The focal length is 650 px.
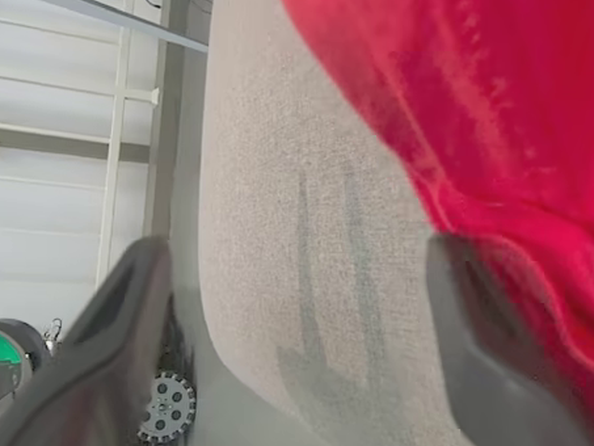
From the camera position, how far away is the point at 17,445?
6.7cm

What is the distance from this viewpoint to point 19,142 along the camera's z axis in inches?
95.13

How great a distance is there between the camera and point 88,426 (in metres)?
0.075

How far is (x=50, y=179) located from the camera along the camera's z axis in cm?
244.0

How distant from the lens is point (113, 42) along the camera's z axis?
241.2cm

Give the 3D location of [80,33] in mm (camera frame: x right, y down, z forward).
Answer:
(-829, -724, 2403)

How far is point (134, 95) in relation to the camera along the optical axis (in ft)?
8.034

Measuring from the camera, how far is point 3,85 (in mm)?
2366

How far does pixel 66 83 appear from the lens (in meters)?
2.426

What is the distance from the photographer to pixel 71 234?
7.971ft
